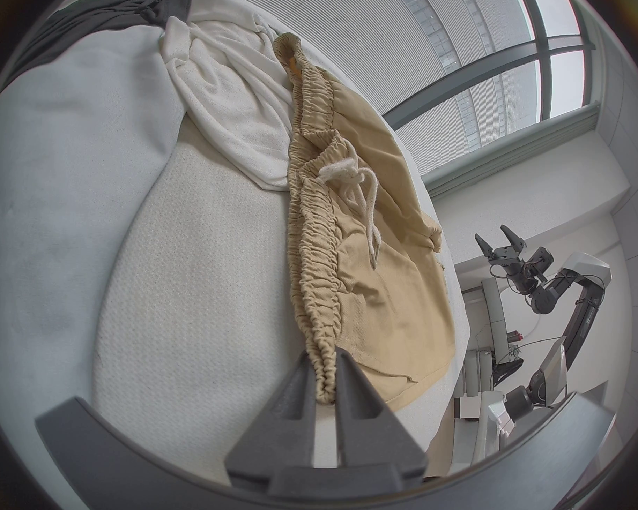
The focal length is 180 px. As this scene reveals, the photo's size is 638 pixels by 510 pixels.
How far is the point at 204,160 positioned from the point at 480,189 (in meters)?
2.390

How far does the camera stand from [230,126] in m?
0.090

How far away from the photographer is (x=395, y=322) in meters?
0.158

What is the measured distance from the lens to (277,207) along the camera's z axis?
0.113m

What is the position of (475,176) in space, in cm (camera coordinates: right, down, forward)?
(164.3, -82.9, 141.6)

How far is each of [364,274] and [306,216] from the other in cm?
5.9

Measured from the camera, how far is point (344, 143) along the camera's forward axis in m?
0.118

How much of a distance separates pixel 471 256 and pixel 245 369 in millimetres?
2217

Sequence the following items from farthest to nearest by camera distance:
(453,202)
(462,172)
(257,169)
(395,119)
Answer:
(453,202) → (462,172) → (395,119) → (257,169)

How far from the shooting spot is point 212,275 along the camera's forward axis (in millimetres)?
73

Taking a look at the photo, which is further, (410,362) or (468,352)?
(468,352)

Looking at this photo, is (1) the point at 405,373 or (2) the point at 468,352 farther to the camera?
(2) the point at 468,352

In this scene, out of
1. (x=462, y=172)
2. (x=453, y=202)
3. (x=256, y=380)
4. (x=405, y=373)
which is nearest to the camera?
(x=256, y=380)

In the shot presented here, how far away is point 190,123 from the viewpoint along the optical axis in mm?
76

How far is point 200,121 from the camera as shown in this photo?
0.074m

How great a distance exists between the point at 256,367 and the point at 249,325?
2.0 cm

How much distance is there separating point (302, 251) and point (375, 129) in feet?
0.455

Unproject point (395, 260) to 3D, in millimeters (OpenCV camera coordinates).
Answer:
(89, 6, 198)

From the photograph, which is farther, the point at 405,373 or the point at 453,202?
the point at 453,202

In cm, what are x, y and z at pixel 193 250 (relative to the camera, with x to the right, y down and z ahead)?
(-5.5, -0.2, 7.0)

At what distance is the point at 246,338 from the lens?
74mm

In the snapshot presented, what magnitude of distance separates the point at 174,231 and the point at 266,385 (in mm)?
81

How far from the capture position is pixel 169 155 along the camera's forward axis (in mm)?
67
